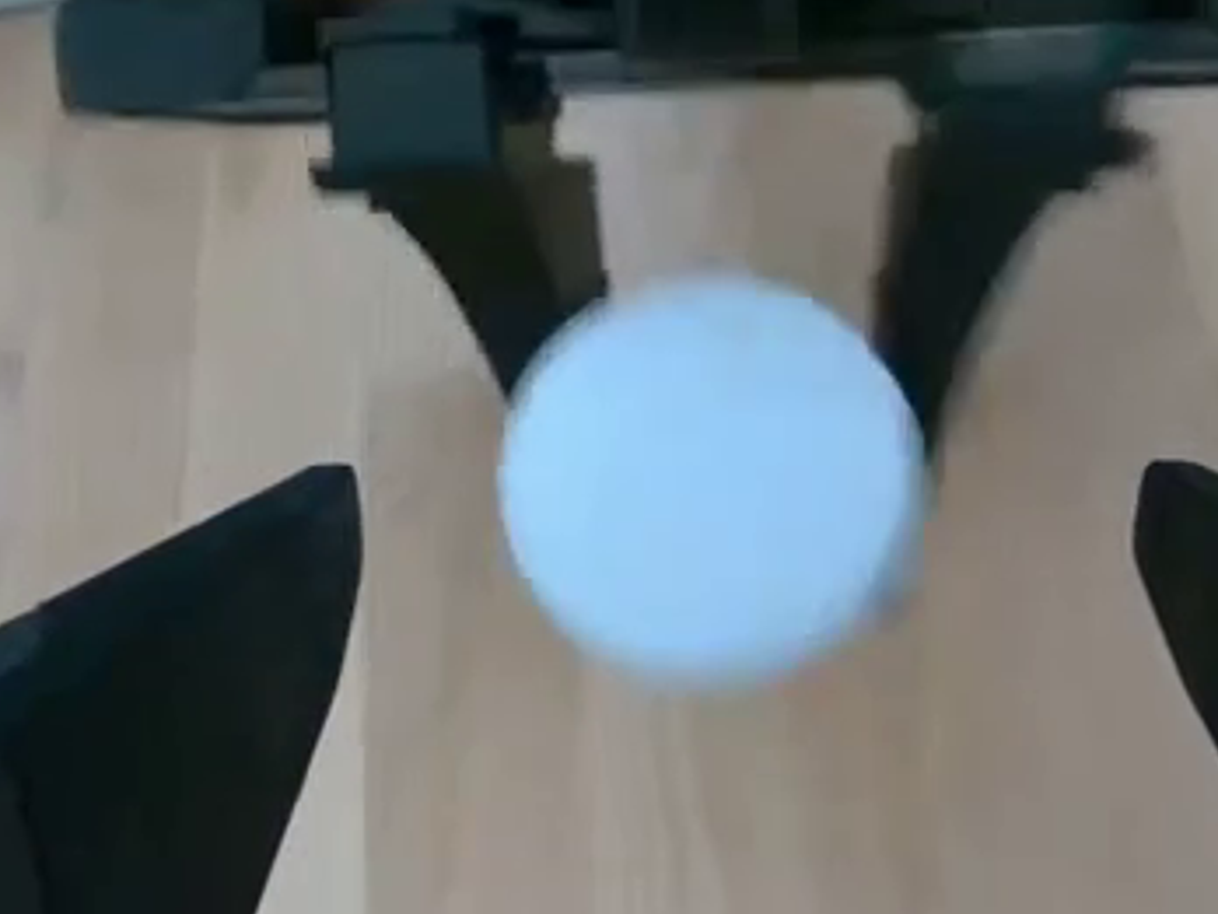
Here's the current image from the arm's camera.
Wider than 10 centimetres? I mean the white cap located at column 708, row 474. Return a boolean.

false

Depth of the white cap located at column 708, row 474 from the viewer? In cm, please. A rough figure will do. Don't use digits.

twelve centimetres

